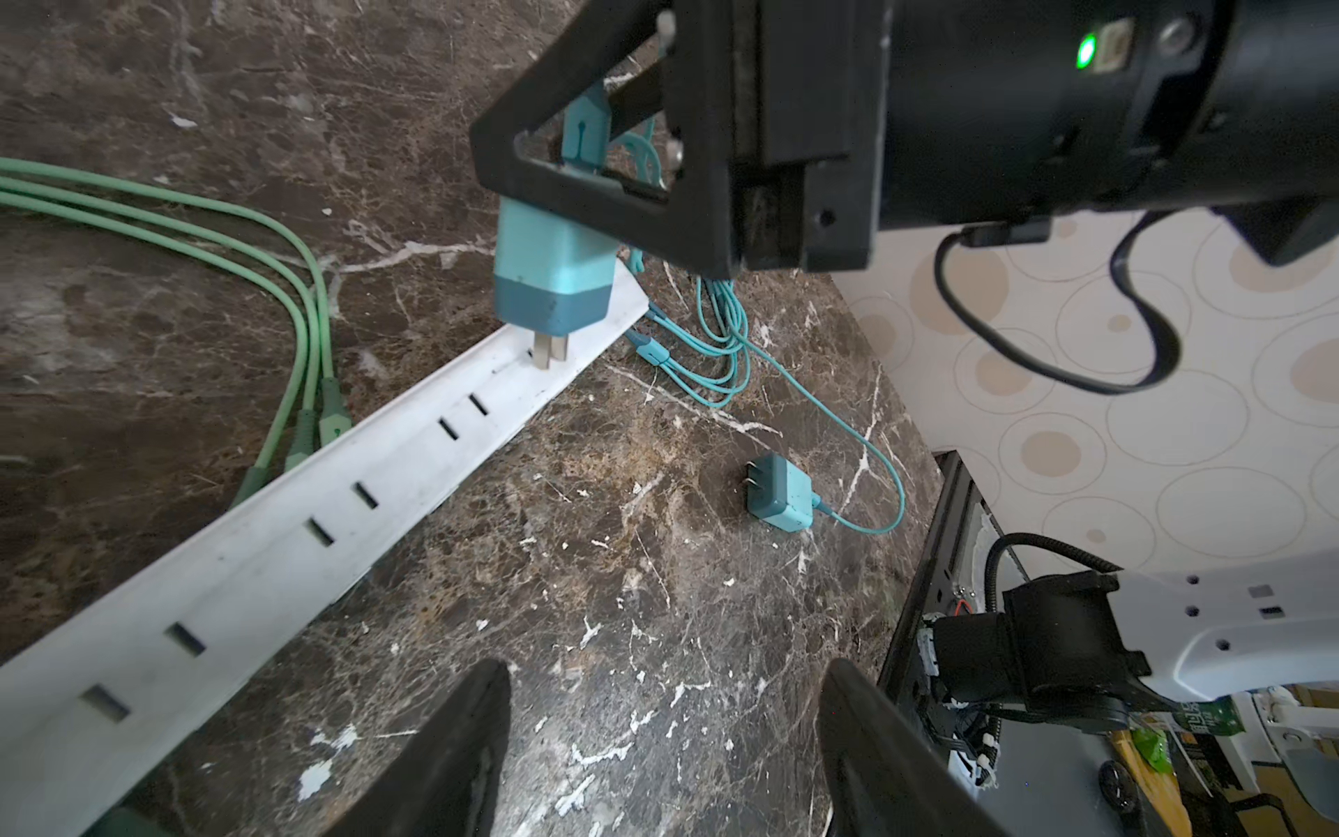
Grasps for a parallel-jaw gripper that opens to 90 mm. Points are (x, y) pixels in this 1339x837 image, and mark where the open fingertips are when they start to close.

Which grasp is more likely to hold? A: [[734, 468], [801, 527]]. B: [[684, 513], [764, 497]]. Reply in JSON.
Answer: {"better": "A", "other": "finger_hits_object"}

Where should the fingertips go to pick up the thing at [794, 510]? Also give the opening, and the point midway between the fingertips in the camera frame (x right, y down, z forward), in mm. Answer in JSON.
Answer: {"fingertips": [[737, 498], [802, 538]], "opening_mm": 69, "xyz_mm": [78, 69, 340]}

